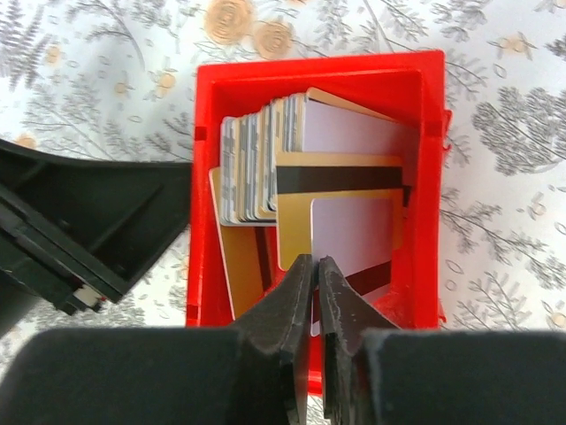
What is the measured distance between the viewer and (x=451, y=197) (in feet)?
0.735

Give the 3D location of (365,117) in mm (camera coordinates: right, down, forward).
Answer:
(40, -45, 180)

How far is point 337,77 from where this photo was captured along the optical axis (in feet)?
0.573

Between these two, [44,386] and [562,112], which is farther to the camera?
[562,112]

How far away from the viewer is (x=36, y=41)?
34.4cm

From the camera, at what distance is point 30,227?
160 millimetres

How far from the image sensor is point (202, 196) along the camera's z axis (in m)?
0.195

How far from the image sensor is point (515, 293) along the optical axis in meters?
0.211

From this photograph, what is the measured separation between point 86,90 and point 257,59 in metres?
0.151

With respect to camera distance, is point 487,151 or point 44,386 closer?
point 44,386

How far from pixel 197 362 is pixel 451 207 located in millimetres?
221

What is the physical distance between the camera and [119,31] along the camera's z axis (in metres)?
0.314

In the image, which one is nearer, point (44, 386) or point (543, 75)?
point (44, 386)

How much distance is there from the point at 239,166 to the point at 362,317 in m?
0.116

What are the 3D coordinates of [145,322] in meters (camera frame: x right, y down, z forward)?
(-0.103, 0.083, 0.298)

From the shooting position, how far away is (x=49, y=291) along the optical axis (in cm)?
17.3

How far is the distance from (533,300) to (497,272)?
2.5 cm

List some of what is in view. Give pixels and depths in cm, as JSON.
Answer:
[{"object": "white card", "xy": [355, 235], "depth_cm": 17.1}, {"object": "red bin", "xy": [319, 71], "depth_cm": 17.7}]
